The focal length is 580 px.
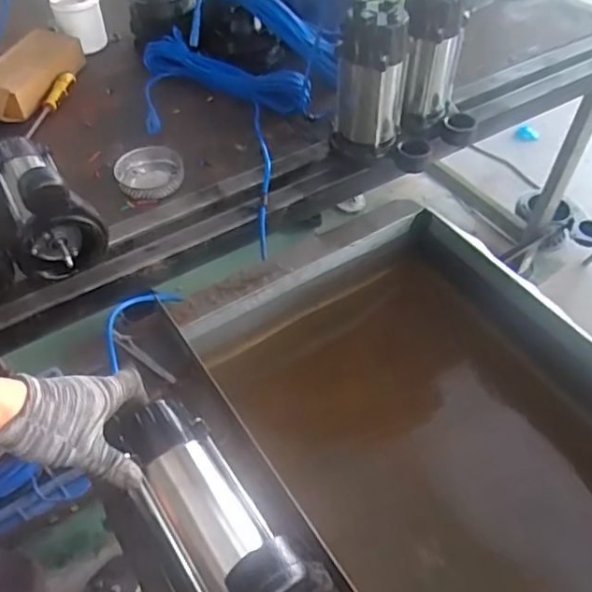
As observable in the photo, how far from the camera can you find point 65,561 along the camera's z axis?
1.297m

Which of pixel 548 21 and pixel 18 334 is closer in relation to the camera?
pixel 18 334

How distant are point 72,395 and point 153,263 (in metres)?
0.352

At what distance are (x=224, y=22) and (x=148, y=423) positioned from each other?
2.620ft

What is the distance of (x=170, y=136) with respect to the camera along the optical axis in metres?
0.982

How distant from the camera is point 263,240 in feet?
2.893

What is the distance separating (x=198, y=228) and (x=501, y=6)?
982 mm

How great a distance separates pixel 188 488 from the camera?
524 millimetres

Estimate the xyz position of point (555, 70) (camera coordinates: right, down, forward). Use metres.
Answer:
(0.505, -0.440, 1.130)

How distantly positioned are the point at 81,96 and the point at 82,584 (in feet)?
3.354

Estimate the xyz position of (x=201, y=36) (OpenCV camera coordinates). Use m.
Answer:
(-0.178, -0.489, 1.070)

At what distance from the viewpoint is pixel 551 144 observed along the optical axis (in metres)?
2.151

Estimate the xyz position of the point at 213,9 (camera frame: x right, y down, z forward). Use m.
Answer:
(-0.151, -0.525, 1.039)

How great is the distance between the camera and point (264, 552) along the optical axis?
1.359ft

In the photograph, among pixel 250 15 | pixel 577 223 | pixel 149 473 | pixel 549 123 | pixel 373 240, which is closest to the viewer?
pixel 149 473

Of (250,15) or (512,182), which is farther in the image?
(512,182)

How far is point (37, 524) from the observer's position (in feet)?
3.951

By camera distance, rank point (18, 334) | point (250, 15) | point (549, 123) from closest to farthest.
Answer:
point (18, 334) → point (250, 15) → point (549, 123)

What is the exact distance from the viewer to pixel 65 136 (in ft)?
3.225

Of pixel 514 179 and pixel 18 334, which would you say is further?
pixel 514 179

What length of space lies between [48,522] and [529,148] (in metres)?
1.963

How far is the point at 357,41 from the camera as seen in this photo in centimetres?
80.5

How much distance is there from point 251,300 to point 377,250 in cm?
21.6
